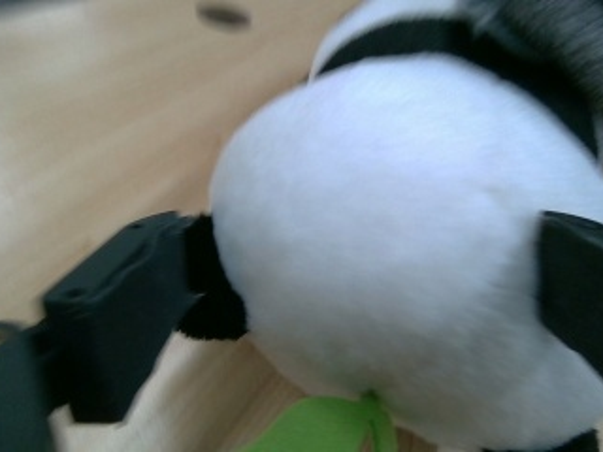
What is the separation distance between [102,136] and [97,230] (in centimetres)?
6.8

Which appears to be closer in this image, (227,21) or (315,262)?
(315,262)

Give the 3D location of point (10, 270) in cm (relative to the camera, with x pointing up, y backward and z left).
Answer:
(-1.7, -16.4, 11.5)

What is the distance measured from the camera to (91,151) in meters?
0.22

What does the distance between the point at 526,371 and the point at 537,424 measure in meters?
0.02

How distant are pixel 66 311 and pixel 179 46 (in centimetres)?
29.4

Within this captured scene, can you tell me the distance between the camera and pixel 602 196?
0.316ft

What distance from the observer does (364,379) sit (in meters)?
0.09

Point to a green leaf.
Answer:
[321,428]

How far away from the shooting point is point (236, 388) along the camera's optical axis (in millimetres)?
152

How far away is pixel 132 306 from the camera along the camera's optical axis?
0.236ft

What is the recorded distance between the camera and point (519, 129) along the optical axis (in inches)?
3.98

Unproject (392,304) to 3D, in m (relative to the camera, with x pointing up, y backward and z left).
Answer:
(-0.016, -0.084, -0.019)

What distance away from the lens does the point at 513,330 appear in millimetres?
80

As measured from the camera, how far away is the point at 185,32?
1.066 feet

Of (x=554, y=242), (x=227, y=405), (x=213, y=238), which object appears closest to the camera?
(x=554, y=242)

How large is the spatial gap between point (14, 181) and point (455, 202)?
198 millimetres

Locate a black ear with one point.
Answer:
(211, 306)

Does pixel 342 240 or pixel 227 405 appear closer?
pixel 342 240
